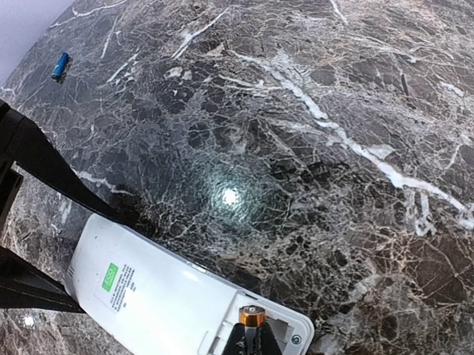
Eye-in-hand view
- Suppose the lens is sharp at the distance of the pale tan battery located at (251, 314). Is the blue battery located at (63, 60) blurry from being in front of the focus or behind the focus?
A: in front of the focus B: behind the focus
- B
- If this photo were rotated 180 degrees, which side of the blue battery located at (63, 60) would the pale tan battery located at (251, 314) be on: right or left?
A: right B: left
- B
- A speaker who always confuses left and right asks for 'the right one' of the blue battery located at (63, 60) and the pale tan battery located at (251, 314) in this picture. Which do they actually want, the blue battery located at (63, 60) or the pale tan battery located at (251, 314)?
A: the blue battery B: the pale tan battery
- A
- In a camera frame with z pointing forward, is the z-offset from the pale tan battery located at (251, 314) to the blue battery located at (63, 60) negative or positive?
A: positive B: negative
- A
